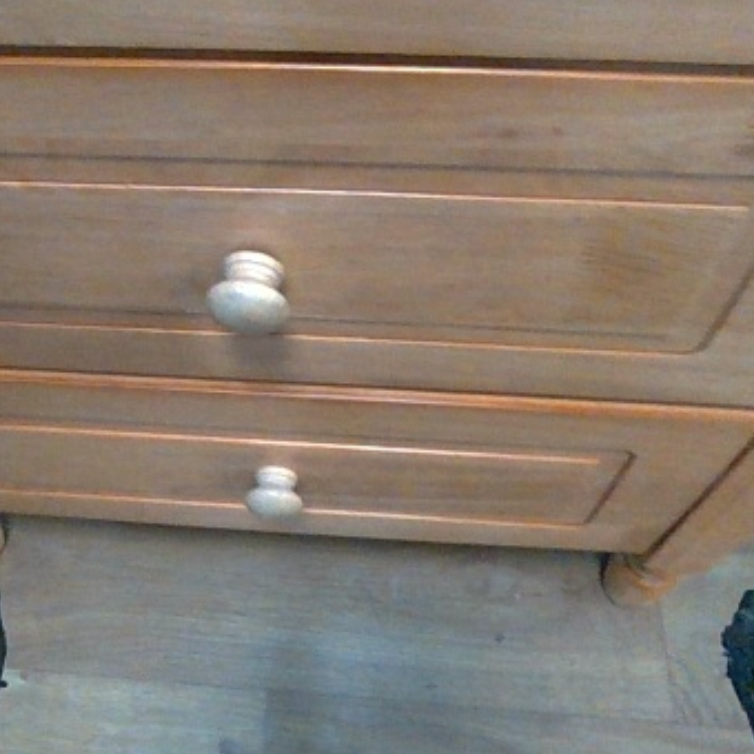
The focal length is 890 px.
- What left-right shift would put the TCP in line with the drawer seen at (278, 260) (cm)?
- Maybe 0.9 centimetres left.
- how far is the drawer seen at (278, 260) in front of gripper along the direction its pointing
(Unit: cm)
- About 17.6 centimetres.
